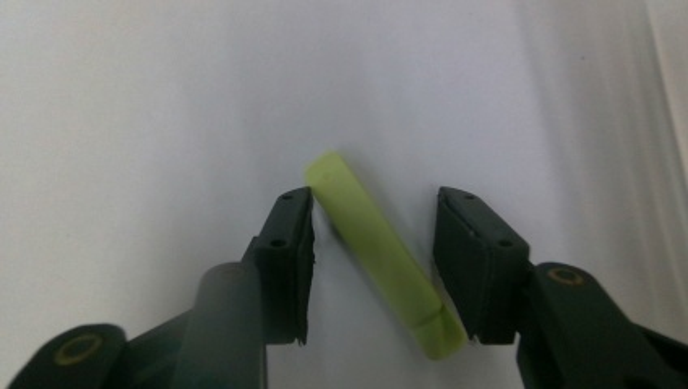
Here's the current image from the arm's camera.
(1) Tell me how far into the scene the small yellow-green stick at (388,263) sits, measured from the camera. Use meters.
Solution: 0.103 meters.
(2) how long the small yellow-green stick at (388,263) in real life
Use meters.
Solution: 0.069 meters.
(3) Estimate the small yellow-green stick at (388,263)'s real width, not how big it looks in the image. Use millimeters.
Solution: 13 millimeters.
